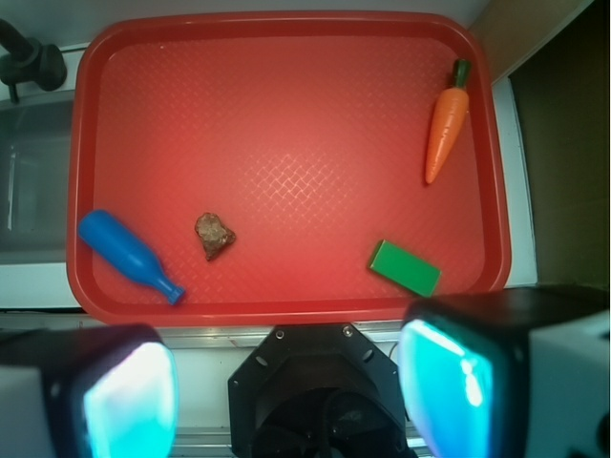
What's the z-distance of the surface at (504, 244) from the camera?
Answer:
The camera's distance to the surface at (504, 244) comes out to 286 mm.
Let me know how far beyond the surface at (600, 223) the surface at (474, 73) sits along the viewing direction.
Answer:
The offset in depth of the surface at (474, 73) relative to the surface at (600, 223) is 65 mm.
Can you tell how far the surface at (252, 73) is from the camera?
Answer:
From the lens, the surface at (252, 73) is about 310 mm away.
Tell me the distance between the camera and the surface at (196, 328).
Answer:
By my estimate, the surface at (196, 328) is 293 mm from the camera.
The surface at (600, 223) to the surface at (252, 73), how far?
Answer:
Measured point to point, the surface at (600, 223) and the surface at (252, 73) are 341 mm apart.
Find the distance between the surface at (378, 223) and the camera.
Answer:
The surface at (378, 223) sits 300 mm from the camera.
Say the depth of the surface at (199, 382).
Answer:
The z-distance from the camera to the surface at (199, 382) is 290 mm.
